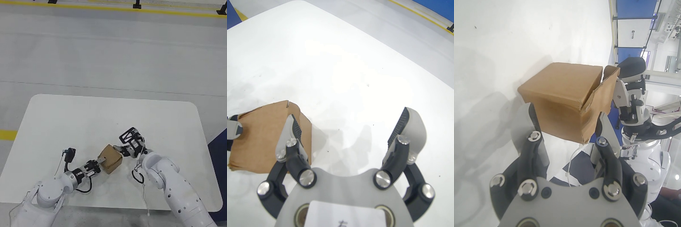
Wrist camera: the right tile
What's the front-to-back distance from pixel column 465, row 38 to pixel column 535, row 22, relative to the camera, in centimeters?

5.4

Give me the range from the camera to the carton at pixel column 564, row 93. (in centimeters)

11.4

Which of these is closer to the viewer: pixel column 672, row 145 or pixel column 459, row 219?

pixel column 459, row 219

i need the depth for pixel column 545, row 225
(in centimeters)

4.6

